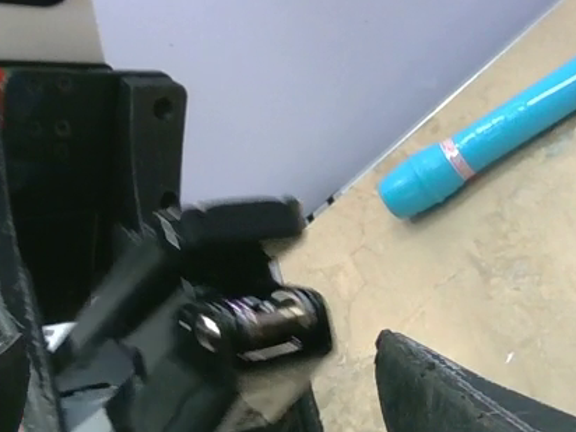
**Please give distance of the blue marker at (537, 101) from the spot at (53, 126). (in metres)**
0.383 m

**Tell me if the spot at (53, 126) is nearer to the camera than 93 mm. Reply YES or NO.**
NO

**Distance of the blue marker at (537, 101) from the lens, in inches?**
18.8 in

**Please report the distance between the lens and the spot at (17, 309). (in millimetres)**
167 mm

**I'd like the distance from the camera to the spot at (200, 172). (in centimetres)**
67.6 cm

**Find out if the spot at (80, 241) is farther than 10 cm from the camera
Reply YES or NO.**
YES

